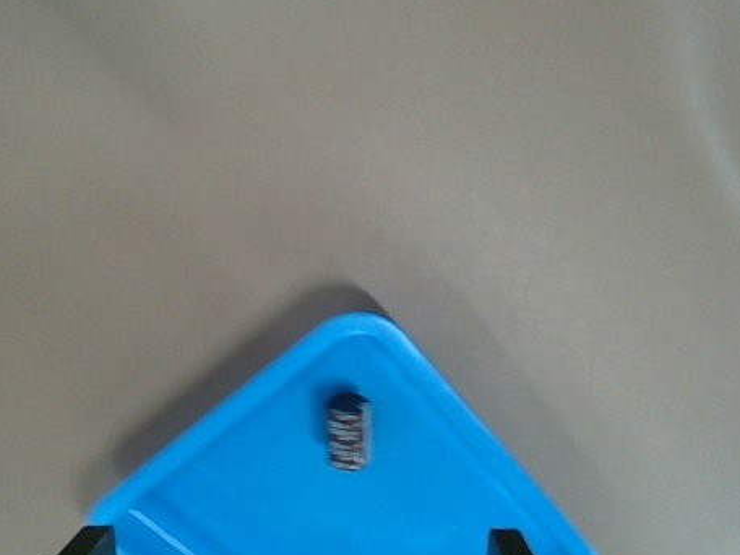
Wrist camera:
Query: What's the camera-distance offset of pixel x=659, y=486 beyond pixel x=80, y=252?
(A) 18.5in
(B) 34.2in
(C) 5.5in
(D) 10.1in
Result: C
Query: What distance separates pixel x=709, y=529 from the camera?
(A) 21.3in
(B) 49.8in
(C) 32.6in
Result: A
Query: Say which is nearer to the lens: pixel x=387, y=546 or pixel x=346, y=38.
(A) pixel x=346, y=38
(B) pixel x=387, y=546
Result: A
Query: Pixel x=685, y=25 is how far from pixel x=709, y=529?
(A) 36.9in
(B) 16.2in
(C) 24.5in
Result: B
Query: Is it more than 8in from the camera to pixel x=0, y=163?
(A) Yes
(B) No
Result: A
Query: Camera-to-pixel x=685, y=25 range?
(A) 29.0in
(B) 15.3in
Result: B
